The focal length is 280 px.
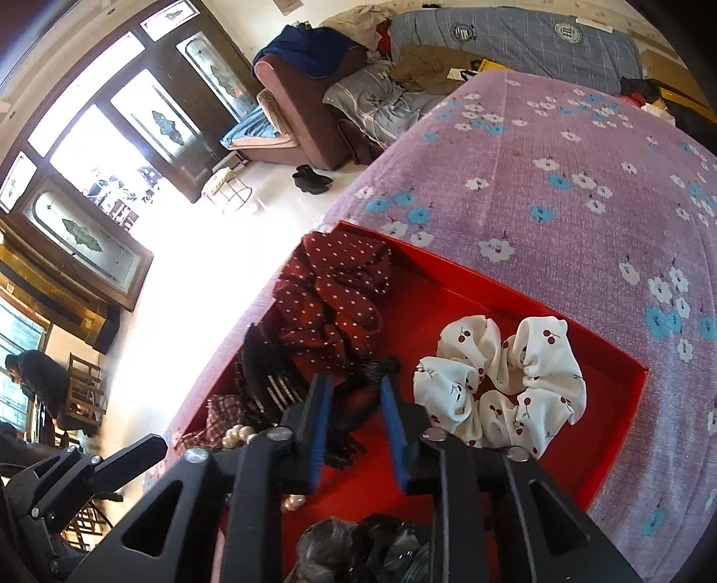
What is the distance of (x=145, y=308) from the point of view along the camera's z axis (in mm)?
2112

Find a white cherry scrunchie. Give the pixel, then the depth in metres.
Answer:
(502, 381), 0.124 metres

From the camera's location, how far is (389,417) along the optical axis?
9.7cm

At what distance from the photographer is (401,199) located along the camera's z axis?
24.0cm

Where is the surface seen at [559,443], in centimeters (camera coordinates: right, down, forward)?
(11.7, 7.6, 11.0)

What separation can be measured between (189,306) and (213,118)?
237.1 cm

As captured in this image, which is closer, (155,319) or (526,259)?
(526,259)

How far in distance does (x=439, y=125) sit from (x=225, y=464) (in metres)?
0.37

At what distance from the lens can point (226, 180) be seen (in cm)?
188.7

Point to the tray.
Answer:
(619,404)

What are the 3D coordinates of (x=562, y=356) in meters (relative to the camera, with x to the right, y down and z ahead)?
(0.098, 0.022, 0.101)

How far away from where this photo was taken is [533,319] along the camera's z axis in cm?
11.8

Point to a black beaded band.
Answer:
[354, 404]

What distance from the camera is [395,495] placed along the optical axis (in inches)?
5.32

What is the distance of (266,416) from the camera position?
6.12 inches

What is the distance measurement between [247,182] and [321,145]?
45.44 inches

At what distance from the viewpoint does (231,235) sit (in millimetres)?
1937

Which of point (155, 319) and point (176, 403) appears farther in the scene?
point (155, 319)

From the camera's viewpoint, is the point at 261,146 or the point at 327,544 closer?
the point at 327,544

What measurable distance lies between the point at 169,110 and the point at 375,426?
356.2 cm
